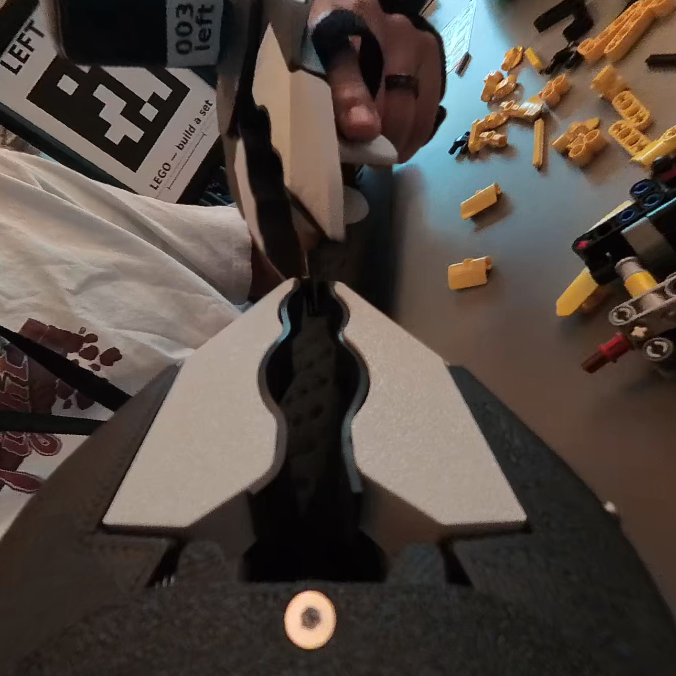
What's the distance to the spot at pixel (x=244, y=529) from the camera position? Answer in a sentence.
Relative to the camera, the spot at pixel (x=244, y=529) sits at a depth of 7.0cm.
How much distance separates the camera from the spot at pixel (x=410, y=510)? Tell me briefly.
The depth at the spot at pixel (x=410, y=510) is 6.7cm.
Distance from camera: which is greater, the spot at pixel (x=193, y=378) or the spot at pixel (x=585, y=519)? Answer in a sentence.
Between the spot at pixel (x=193, y=378) and the spot at pixel (x=585, y=519), the greater distance from the camera belongs to the spot at pixel (x=193, y=378).
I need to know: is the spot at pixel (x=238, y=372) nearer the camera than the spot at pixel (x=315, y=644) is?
no
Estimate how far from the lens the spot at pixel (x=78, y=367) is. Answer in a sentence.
The z-distance from the camera to the spot at pixel (x=78, y=367) is 28.0cm.
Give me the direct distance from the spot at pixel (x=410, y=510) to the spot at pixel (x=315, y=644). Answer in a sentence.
A string stretched from the spot at pixel (x=410, y=510) to the spot at pixel (x=315, y=644) would measure 2.3cm.
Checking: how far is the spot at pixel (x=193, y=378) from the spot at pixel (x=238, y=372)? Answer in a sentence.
The Euclidean distance from the spot at pixel (x=193, y=378) to the spot at pixel (x=238, y=372) measures 1.0cm.
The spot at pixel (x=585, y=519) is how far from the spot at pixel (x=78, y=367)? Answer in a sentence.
The actual distance between the spot at pixel (x=78, y=367) and the spot at pixel (x=585, y=519) is close to 30.4cm.
